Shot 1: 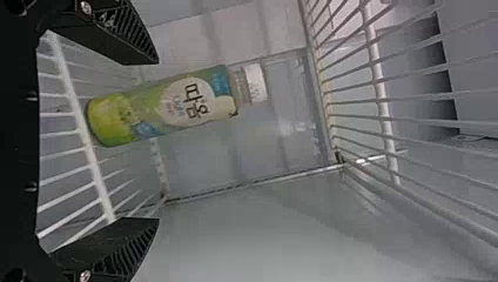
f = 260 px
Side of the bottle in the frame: left.
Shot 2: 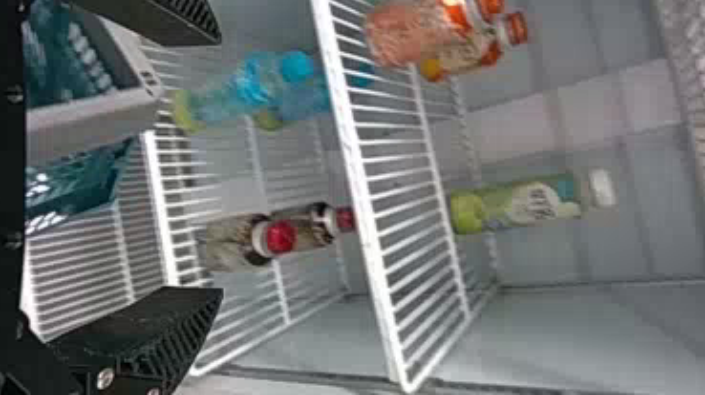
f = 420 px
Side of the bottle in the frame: right.
